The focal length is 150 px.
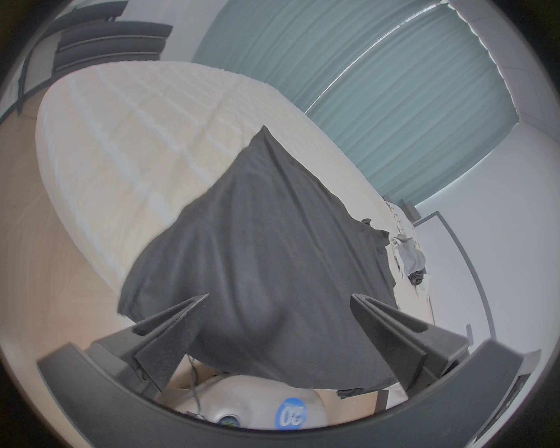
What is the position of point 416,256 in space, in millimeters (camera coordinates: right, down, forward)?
(648, 151, 557)

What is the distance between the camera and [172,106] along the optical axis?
20.3cm

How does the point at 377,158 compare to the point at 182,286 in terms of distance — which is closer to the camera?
the point at 182,286

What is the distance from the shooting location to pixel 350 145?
1.42m

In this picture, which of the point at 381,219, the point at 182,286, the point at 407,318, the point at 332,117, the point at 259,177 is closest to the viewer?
the point at 407,318

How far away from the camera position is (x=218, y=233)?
0.15 meters

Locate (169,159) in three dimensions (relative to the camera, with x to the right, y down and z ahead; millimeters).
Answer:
(-138, -81, 158)

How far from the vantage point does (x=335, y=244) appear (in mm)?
291

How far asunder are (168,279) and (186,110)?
298 millimetres

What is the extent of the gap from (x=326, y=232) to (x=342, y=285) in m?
0.10

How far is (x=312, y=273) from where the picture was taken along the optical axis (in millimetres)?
213

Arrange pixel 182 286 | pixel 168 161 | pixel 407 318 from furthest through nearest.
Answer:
pixel 168 161
pixel 182 286
pixel 407 318

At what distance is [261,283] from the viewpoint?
6.24 inches

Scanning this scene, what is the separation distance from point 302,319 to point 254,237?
4.67 inches

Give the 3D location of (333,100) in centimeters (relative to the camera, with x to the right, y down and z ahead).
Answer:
(53.9, -121.7, 119.1)

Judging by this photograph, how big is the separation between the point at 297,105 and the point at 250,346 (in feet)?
5.95

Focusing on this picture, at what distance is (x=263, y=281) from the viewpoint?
161 mm

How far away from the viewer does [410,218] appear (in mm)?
1422

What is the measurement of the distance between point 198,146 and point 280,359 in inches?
11.95

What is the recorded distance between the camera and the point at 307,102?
1.27m

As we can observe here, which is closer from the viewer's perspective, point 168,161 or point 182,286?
point 182,286

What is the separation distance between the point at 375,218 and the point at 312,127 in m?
0.72
